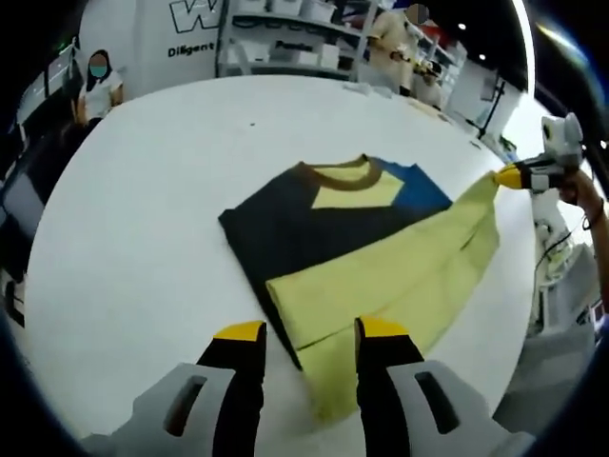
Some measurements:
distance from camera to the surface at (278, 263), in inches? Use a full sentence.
The surface at (278, 263) appears at a camera distance of 6.3 in.
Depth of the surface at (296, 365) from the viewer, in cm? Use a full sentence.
Relative to the camera, the surface at (296, 365) sits at a depth of 11.8 cm.
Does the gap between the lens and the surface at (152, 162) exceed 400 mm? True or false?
false
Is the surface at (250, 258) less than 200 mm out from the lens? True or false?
true
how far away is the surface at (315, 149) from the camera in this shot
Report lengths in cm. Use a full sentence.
Relative to the camera, the surface at (315, 149) sits at a depth of 29.7 cm.
